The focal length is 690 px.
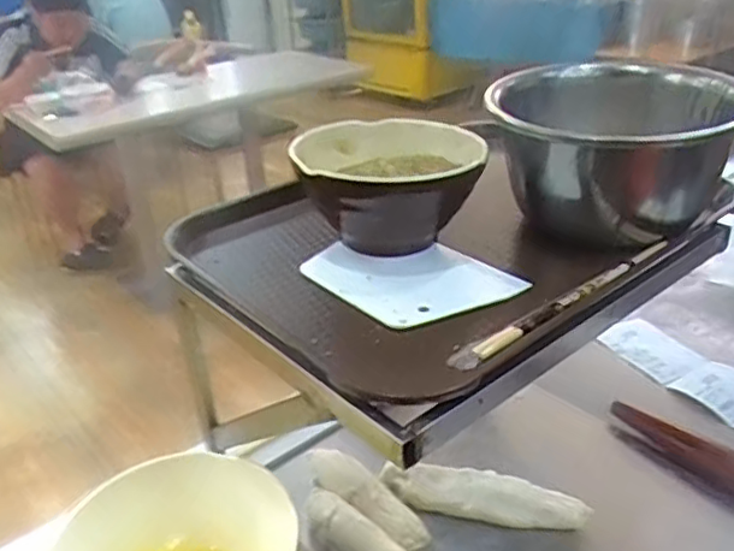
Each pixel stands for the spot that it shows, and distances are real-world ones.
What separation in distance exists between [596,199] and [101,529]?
45.9 centimetres

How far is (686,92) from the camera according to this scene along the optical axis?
52.9cm

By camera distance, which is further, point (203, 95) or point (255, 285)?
point (203, 95)

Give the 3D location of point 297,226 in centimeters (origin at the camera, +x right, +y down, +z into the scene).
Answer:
(-5.2, -3.7, 52.4)

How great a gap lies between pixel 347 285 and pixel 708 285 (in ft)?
2.118

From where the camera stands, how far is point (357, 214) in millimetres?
500

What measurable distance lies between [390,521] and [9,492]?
62.34 inches

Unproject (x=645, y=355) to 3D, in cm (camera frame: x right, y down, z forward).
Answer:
(32.5, 9.3, 81.2)

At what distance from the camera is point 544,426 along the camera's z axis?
2.353 ft

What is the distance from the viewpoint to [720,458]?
65.0 cm

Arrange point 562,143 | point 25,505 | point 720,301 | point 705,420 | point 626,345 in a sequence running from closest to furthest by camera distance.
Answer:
point 562,143 < point 705,420 < point 626,345 < point 720,301 < point 25,505

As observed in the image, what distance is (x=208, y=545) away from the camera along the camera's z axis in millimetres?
561

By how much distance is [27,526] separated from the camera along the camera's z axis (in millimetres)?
1724

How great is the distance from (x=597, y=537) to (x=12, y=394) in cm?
206.4

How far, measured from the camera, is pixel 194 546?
0.561 metres

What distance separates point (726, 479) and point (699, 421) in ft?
0.246

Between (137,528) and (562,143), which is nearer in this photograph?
(562,143)

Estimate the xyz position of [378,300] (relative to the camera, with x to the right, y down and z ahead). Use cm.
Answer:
(0.8, 1.7, 46.8)

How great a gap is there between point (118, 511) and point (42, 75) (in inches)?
73.86

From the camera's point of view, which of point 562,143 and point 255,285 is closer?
point 562,143

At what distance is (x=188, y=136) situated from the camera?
249.8cm

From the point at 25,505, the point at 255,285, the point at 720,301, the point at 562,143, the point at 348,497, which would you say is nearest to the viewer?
the point at 562,143

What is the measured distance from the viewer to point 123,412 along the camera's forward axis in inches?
80.15
